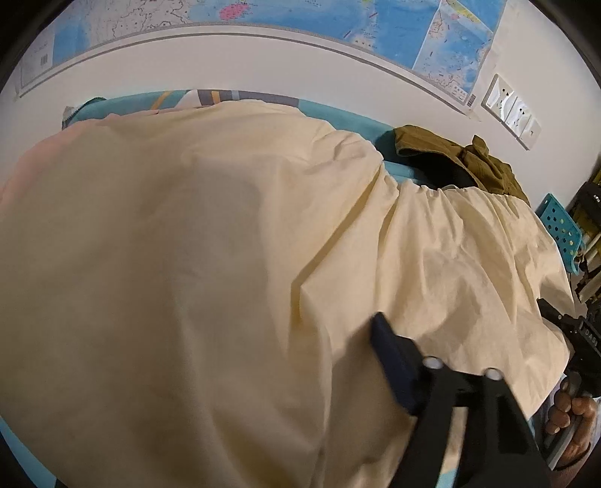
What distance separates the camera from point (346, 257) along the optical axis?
9.9 centimetres

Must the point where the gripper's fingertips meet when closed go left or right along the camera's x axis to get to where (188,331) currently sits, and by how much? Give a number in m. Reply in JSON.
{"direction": "left", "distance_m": 0.037}

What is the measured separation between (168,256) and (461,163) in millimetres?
321

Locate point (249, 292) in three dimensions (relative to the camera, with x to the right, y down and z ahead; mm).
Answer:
(-18, 11, 80)

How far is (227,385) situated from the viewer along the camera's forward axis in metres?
0.065

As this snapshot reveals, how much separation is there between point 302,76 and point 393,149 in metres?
0.178

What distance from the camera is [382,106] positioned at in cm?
28.2

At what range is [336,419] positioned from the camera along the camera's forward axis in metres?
0.073

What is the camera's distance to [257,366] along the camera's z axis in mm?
71

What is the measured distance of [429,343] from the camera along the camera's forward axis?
0.096 meters

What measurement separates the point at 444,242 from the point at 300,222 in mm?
105

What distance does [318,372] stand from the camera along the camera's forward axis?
0.076m

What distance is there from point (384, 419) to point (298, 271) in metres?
0.068

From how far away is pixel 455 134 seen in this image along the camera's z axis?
313mm

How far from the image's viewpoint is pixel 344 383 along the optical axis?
8.1 centimetres

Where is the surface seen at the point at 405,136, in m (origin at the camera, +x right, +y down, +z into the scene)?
(0.148, -0.179, 0.276)

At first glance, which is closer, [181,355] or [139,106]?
[181,355]

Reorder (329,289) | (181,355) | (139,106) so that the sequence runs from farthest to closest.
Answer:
(139,106) > (329,289) > (181,355)

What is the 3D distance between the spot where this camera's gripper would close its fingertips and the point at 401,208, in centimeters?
9.5

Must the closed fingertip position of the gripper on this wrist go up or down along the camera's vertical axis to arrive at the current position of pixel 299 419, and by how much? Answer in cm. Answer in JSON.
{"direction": "down", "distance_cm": 1.9}

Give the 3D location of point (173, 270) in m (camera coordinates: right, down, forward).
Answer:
(-0.046, 0.003, 0.075)

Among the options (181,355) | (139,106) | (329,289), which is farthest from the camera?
(139,106)

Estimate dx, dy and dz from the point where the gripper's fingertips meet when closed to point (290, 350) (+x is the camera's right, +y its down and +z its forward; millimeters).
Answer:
(-4, -3, -52)

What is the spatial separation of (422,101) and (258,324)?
39.6 centimetres

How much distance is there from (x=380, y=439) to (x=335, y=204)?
0.106 m

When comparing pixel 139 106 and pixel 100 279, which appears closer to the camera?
pixel 100 279

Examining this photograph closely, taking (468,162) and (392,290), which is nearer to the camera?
(392,290)
